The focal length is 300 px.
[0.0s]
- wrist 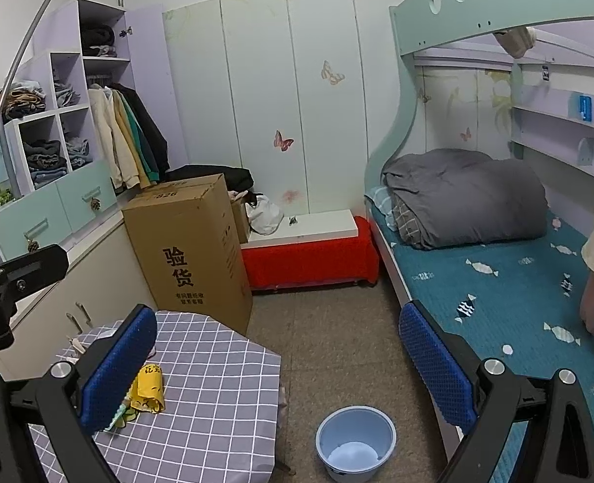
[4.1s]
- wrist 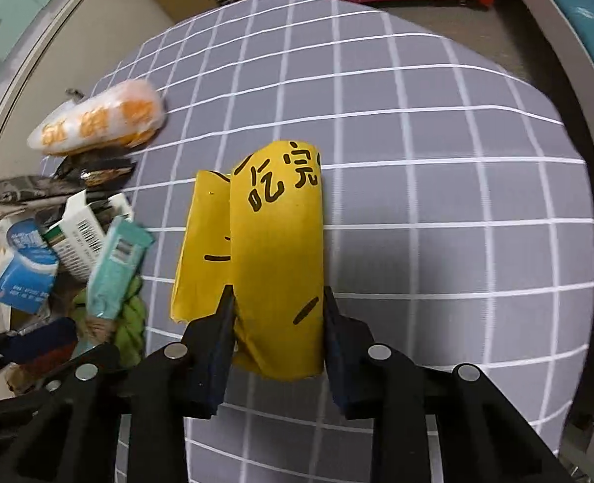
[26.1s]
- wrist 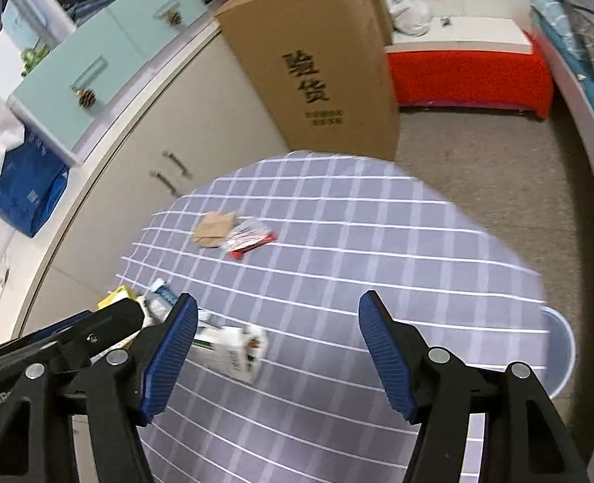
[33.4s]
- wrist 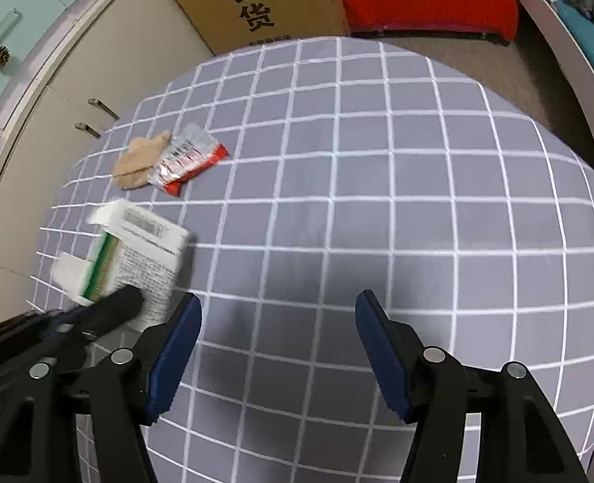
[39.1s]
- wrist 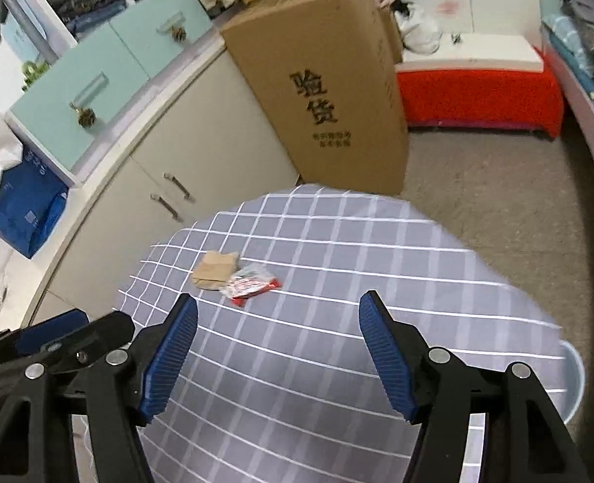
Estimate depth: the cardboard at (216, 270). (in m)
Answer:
0.36 m
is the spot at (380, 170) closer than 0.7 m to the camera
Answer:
no
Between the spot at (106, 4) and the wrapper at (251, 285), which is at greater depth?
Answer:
the spot at (106, 4)
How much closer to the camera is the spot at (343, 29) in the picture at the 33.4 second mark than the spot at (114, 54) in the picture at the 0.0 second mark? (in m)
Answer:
0.45 m
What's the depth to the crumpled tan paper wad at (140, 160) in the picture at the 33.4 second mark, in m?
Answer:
0.23 m
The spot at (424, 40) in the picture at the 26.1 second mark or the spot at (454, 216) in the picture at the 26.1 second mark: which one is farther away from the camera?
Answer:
the spot at (424, 40) in the picture at the 26.1 second mark
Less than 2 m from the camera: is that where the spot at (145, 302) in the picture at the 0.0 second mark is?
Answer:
yes
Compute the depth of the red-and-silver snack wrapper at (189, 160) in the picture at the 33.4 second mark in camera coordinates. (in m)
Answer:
0.22 m
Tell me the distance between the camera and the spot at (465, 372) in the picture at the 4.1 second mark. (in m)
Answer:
0.07 m
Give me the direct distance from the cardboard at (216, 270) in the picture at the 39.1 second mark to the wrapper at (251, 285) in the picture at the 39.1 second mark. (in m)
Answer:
0.06 m
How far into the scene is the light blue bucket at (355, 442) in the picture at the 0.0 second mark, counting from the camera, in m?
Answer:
0.95 m
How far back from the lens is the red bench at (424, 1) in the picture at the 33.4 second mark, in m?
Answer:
0.83 m
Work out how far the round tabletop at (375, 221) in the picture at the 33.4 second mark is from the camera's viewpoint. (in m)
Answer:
0.18 m
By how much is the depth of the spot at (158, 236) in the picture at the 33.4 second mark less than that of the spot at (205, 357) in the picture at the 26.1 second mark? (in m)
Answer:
0.12 m
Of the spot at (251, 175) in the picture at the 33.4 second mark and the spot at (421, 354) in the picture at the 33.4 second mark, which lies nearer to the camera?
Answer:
the spot at (421, 354) in the picture at the 33.4 second mark
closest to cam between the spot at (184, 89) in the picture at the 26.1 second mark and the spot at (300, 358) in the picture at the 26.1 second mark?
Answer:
the spot at (300, 358) in the picture at the 26.1 second mark
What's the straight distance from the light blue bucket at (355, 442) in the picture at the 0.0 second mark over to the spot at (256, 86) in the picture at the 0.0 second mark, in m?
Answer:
1.86 m
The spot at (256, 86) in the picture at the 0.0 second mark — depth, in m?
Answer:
1.61 m
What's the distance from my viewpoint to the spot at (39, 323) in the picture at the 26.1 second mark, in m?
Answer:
0.48 m
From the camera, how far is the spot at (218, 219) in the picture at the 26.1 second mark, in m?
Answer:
0.40 m
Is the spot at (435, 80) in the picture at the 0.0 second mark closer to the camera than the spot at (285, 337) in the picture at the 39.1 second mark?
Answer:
no
